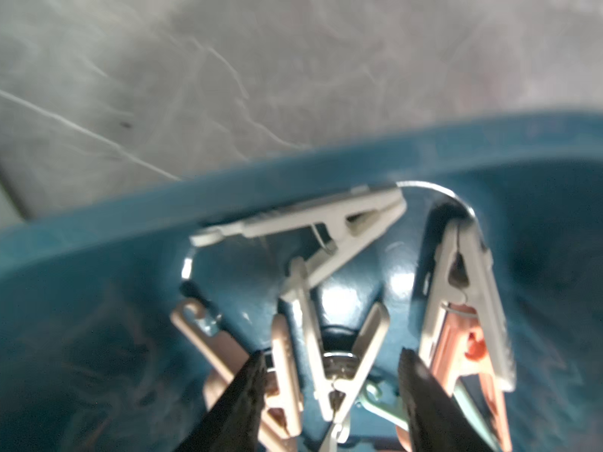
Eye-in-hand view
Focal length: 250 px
The spot at (113, 355) is less than 60 mm from camera, true? No.
The spot at (43, 40) is less than 150 mm from camera, true? Yes.
The spot at (256, 139) is less than 200 mm from camera, true? Yes.
